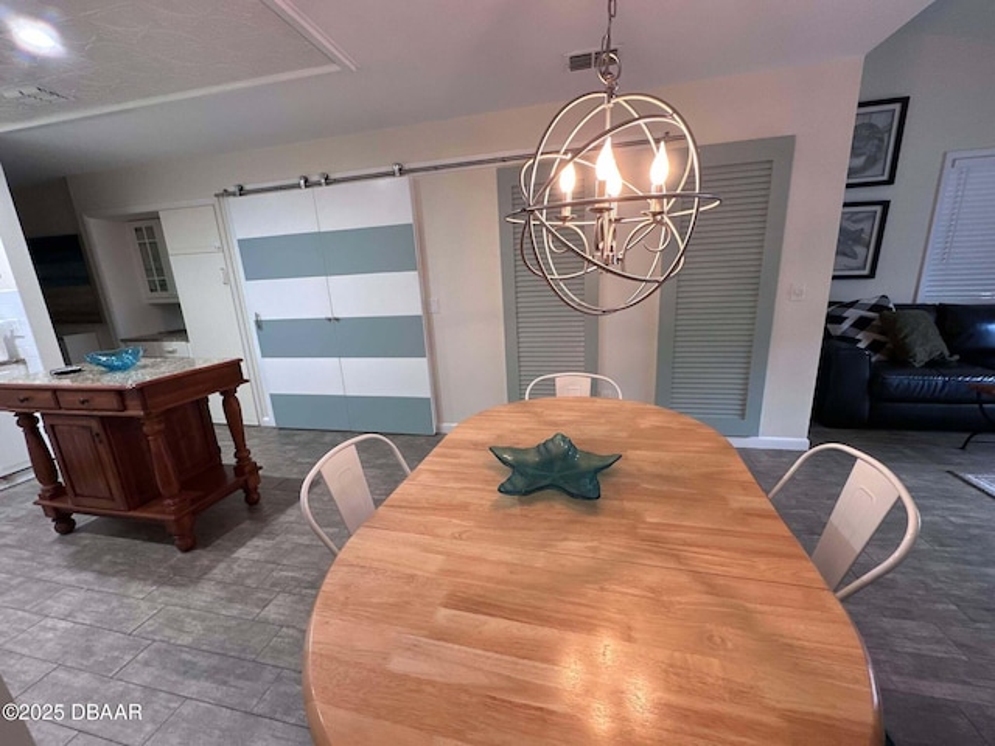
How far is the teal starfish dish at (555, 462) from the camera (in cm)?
119.4
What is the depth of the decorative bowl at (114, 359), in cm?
211.7
